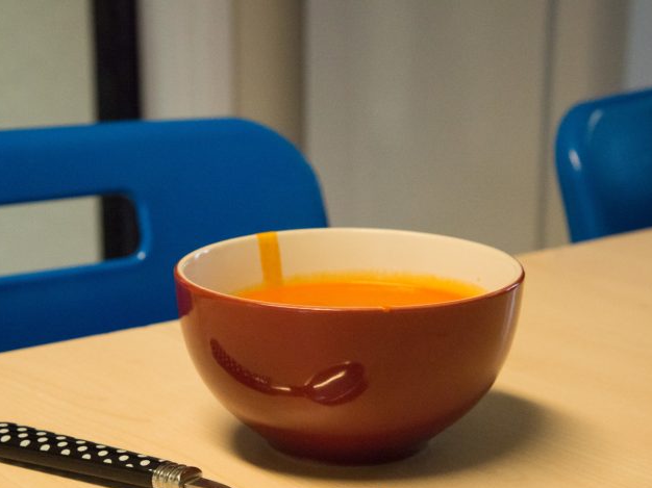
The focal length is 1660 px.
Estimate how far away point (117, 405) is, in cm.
76.4
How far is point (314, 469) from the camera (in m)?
0.691
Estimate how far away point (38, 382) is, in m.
0.795
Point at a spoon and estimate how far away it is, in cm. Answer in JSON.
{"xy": [167, 478], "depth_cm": 66.5}
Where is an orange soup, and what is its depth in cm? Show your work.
Pixel: (361, 290)
Endpoints: (234, 294), (482, 290)
Size in pixels = √((482 - 234)² + (294 - 290)²) = 248 px
True size ≈ 11.1 cm
Depth = focal length × true size / size in pixels = 1660 × 11.1 / 248 = 74.3 cm
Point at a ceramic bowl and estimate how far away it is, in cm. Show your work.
Pixel: (353, 345)
Endpoints: (184, 339), (509, 339)
Size in pixels = 509 - 184 = 325 px
True size ≈ 13.1 cm
Depth = focal length × true size / size in pixels = 1660 × 13.1 / 325 = 66.9 cm
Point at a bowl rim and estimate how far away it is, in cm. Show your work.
Pixel: (348, 308)
Endpoints: (173, 271), (523, 277)
Size in pixels = √((523 - 173)² + (277 - 271)²) = 350 px
True size ≈ 14.5 cm
Depth = focal length × true size / size in pixels = 1660 × 14.5 / 350 = 68.8 cm
